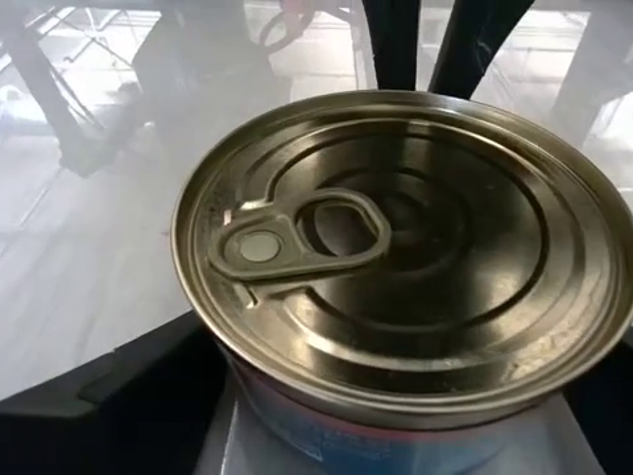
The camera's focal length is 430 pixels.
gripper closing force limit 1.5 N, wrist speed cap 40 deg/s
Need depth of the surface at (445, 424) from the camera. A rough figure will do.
6 centimetres
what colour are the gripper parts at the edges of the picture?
the gripper parts are black.
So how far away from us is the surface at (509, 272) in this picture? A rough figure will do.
7 centimetres
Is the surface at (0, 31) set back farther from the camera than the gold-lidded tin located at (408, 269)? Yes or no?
yes
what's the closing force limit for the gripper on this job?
the gripper's closing force limit is 1.5 N.
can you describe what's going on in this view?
a metal can with a ring-pull lid is sitting close to the camera, with dark gripper parts around it. behind it is a pale, shiny surface with blurry reflections in it.
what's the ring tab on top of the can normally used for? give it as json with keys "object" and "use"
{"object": "ring tab", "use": "pulling the lid open"}
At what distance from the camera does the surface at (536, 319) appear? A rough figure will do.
7 centimetres
